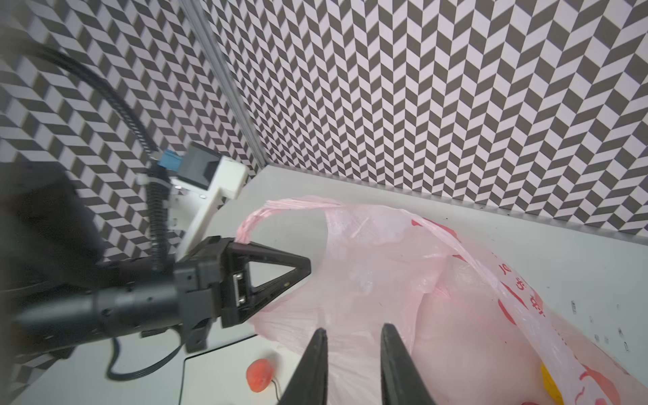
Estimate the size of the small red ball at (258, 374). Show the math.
Actual size ≈ 3.7 cm
Opposite edges: (249, 365), (268, 384)
Size in the image = √((268 − 249)² + (384 − 365)²) = 27 px
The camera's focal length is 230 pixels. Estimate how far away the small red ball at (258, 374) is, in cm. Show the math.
Distance = focal length × actual size ÷ size in the image = 230 × 3.7 ÷ 27 = 31.5 cm
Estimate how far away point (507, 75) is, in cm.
33.9
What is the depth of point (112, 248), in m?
0.528
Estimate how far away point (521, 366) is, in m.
0.303
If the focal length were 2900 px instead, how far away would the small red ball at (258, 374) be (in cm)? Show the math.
Distance = focal length × actual size ÷ size in the image = 2900 × 3.7 ÷ 27 = 397.4 cm
